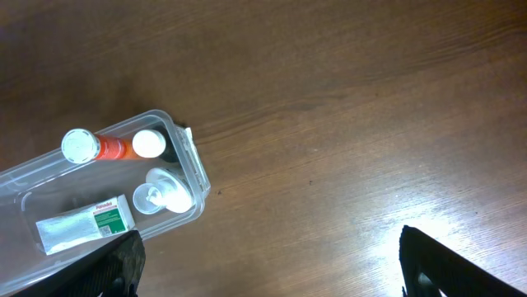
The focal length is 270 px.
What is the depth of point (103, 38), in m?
0.402
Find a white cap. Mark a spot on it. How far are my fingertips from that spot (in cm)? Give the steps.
Where the fingertips would meet: pixel (260, 245), depth ≈ 9.5 cm
White cap: pixel (149, 143), depth ≈ 28.2 cm
Ahead = object depth - fingertip depth = 28.2 - 9.5 = 18.7 cm
Right of the fingertips ≈ -11.8 cm
Down from the fingertips ≈ -4.0 cm
Straight-line distance = √(ahead² + right² + down²) = √(18.7² + (-11.8)² + (-4.0)²) = 22.5 cm
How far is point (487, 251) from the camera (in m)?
0.385
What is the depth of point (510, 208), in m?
0.383
